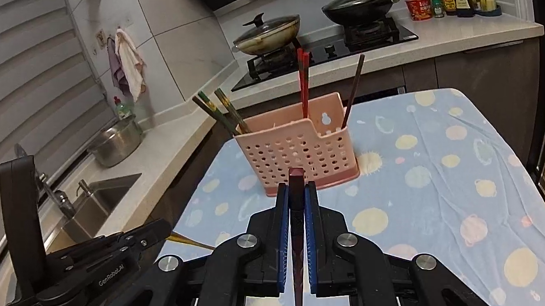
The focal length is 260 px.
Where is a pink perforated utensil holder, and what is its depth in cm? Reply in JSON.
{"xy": [283, 140], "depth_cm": 41.0}
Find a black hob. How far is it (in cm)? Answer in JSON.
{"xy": [381, 33], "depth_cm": 94.1}
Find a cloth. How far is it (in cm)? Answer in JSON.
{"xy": [131, 59], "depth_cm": 85.3}
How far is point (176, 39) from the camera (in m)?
0.964
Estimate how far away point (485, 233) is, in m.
0.251
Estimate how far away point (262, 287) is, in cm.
6.6
